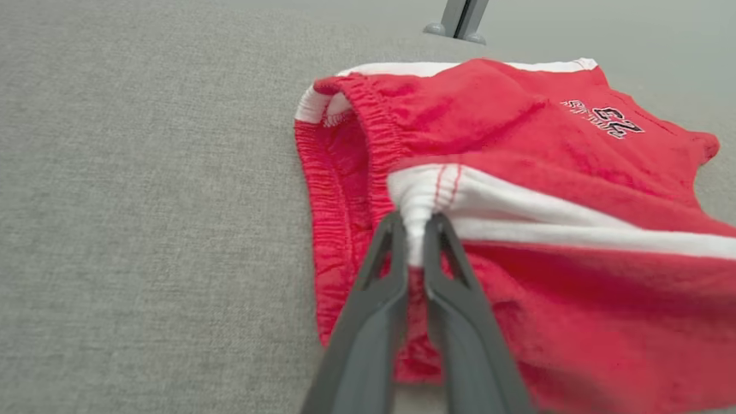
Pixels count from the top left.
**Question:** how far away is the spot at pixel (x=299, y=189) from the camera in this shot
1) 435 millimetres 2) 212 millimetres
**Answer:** 2

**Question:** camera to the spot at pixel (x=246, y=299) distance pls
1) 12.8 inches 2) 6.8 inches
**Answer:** 2

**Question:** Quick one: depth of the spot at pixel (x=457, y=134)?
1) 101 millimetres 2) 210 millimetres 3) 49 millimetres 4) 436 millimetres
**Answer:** 2

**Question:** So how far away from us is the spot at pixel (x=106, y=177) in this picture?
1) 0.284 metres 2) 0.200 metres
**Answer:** 2

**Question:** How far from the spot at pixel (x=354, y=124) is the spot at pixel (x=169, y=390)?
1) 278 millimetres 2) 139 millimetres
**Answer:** 2

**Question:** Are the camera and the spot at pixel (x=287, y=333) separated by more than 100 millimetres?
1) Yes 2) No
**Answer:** 1

